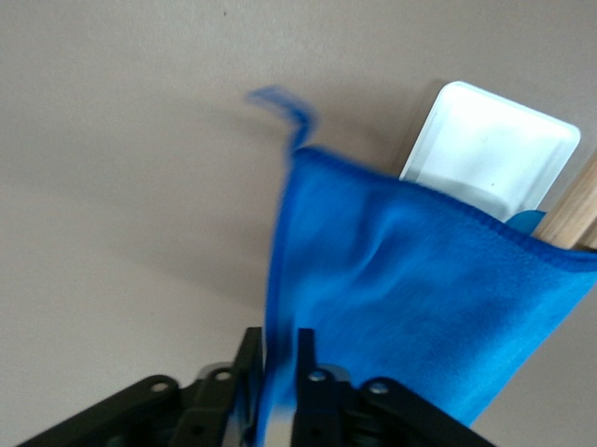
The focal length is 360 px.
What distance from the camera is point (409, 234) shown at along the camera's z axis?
215mm

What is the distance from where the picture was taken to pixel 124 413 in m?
0.10

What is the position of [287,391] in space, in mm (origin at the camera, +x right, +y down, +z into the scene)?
(-6, 71, 157)

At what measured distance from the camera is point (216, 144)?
0.28m

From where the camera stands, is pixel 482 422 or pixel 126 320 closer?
pixel 126 320

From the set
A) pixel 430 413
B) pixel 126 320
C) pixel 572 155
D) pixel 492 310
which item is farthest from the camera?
pixel 126 320

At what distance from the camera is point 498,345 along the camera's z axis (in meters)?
0.20

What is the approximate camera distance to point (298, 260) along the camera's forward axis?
207 mm

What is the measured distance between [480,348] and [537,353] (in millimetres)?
202

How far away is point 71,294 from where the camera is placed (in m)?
0.34

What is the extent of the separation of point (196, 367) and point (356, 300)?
22.8cm

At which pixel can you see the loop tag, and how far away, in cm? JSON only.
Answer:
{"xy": [284, 106], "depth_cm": 27.1}

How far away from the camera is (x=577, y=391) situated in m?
0.36

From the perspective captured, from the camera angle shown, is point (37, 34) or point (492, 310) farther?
point (37, 34)

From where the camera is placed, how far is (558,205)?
19.8cm

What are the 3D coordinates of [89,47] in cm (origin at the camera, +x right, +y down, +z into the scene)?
(-15.4, -13.1, 26.0)

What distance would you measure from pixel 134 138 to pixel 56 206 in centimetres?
9.7

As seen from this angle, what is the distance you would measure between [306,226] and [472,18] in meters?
0.18

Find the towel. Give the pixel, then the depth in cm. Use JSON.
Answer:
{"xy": [420, 308], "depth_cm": 21.2}

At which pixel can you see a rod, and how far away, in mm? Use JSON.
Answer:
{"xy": [574, 199], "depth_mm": 192}
